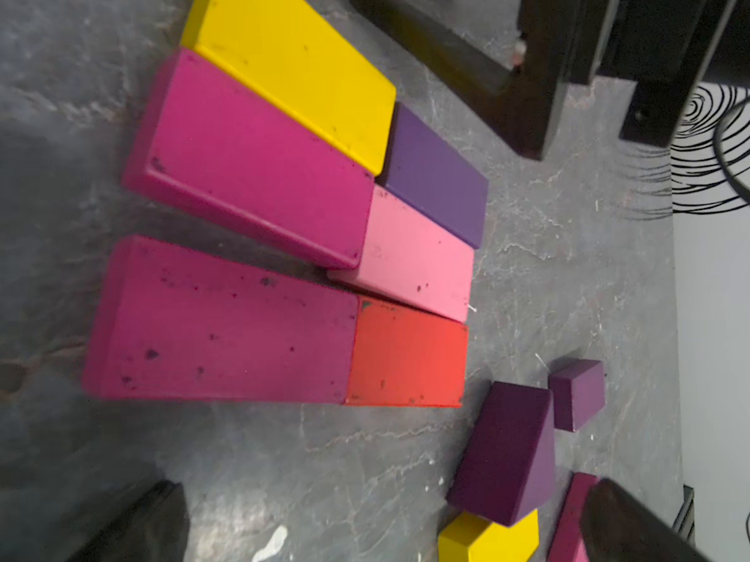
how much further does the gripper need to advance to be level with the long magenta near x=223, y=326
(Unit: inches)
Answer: About 0.5 in.
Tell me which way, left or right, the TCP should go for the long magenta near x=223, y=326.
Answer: Left for the long magenta near x=223, y=326.
